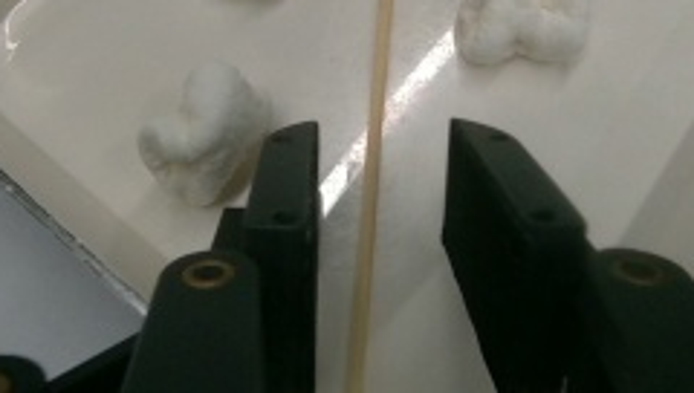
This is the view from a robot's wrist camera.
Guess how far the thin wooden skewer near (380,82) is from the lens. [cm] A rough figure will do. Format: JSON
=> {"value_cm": 13}
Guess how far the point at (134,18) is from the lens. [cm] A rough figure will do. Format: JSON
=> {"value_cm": 13}
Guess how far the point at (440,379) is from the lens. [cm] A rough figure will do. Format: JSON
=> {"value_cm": 11}
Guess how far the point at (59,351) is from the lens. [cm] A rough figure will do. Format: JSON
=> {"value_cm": 11}
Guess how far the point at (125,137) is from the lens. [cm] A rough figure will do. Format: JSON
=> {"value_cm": 12}
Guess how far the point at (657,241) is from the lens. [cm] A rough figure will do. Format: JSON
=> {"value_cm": 12}
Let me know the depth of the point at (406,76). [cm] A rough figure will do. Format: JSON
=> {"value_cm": 13}
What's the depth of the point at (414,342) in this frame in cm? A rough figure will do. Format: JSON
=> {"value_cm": 11}
